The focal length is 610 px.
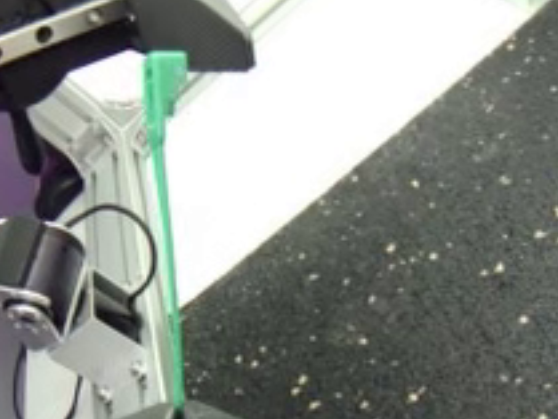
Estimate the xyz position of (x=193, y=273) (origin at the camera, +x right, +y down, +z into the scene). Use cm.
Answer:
(-7.9, 5.9, 55.8)

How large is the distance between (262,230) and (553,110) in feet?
0.868

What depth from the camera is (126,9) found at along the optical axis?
8.18 inches

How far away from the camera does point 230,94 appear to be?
0.725 metres

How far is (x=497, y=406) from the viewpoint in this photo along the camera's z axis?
29.5 centimetres

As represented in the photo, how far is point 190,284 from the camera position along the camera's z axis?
548 mm

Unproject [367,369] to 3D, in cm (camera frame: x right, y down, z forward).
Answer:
(5.6, 9.7, 36.3)

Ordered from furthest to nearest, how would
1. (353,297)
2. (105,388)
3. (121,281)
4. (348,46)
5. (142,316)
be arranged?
(348,46)
(121,281)
(142,316)
(105,388)
(353,297)

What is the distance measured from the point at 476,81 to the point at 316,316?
0.218 meters

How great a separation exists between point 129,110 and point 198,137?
135mm

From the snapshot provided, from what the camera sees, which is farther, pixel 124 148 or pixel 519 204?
pixel 124 148

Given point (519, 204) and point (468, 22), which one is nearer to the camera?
point (519, 204)

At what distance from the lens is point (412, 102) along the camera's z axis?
498mm

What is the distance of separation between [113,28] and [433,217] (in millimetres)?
262

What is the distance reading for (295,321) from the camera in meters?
0.427

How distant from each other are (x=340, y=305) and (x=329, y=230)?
0.230ft

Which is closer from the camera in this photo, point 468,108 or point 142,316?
point 468,108

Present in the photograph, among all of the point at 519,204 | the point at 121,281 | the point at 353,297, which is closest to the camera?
the point at 519,204

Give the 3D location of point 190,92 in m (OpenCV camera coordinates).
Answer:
(-0.114, -0.156, 0.788)

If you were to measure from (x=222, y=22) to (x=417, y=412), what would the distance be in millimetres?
245

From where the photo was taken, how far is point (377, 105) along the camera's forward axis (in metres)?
0.528

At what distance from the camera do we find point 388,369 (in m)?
0.354

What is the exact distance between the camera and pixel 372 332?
0.379 meters
